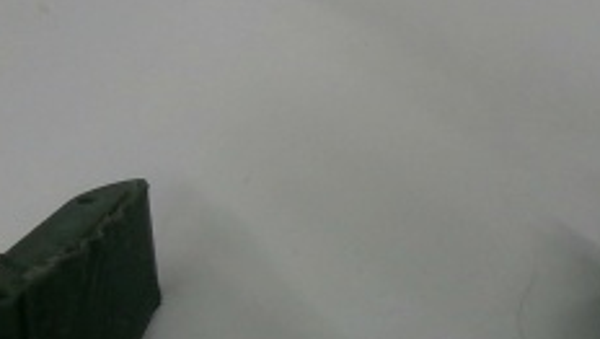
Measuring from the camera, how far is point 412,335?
3.83 inches

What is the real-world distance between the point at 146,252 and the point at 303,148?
0.140 feet

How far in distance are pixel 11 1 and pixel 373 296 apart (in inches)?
4.36

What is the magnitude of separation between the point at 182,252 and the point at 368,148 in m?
0.042

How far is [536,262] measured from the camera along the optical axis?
0.102 m

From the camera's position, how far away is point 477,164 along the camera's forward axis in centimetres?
11.3

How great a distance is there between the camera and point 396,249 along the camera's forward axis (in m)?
0.105

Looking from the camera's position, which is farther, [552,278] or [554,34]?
[554,34]

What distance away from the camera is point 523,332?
0.096m

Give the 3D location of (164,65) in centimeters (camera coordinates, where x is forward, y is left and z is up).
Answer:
(12.8, 3.0, 2.3)

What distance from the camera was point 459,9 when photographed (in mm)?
133

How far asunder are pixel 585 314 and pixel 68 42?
0.403 feet

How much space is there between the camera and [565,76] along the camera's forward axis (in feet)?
0.400

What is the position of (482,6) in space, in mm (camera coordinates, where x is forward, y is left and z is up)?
(133, -44, 39)

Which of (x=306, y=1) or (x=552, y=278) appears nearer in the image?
(x=552, y=278)

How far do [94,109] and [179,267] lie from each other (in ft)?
0.136

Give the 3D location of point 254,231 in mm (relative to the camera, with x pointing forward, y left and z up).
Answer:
(108, 8, -12)

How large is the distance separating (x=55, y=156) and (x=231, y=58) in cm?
4.2

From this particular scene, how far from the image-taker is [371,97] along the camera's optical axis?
0.398 feet

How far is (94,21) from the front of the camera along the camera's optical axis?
5.30 inches
